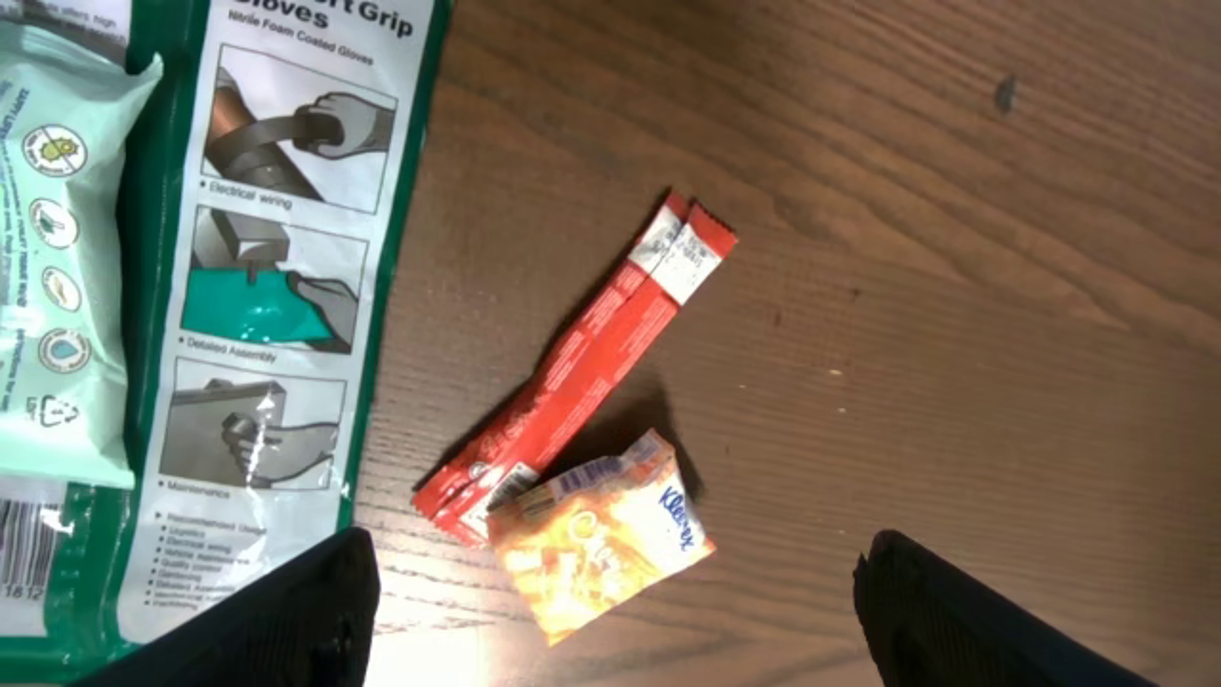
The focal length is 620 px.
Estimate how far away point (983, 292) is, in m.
0.283
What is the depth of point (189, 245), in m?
0.185
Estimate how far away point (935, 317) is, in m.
0.278
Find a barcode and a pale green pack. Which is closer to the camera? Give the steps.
Barcode: pixel (27, 537), depth: about 19.0 cm
Pale green pack: pixel (73, 98), depth: about 15.6 cm
Depths: 15.6 < 19.0
Closer to the camera: pale green pack
